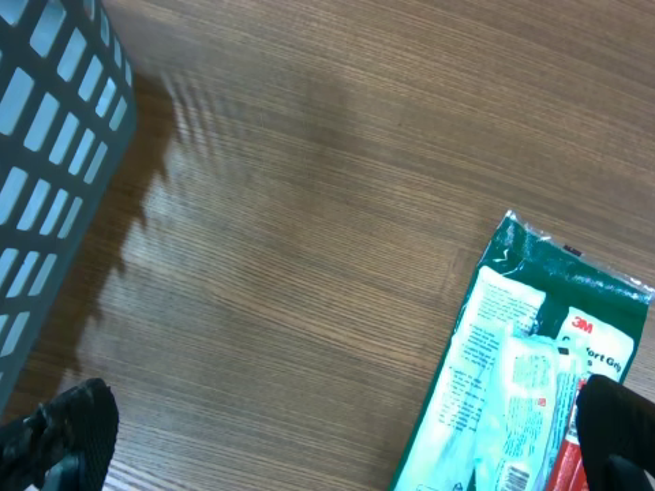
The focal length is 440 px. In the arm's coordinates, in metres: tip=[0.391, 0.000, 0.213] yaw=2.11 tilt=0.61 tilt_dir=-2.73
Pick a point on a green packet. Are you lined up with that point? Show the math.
Green packet: at (545, 293)
Where the gripper would land, going straight down: (317, 339)
Offset right in the picture ≈ 0.166 m
Offset up in the picture ≈ 0.035 m
Picture right, in the arm's axes = (cos(yaw), sin(yaw)) = (cos(2.11), sin(2.11)) = (-0.513, 0.858)
Picture up, in the arm's axes = (-sin(yaw), cos(yaw)) = (-0.858, -0.513)
Move = offset right × picture right + offset up × picture up = 0.166 × (-0.513, 0.858) + 0.035 × (-0.858, -0.513) = (-0.115, 0.124) m
New position = tip + move = (0.391, 0.000) + (-0.115, 0.124) = (0.276, 0.124) m
Distance to move = √((-0.115)² + 0.124²) = 0.169 m
Lined up (within 0.02 m)? 0.169 ≥ 0.02, so no
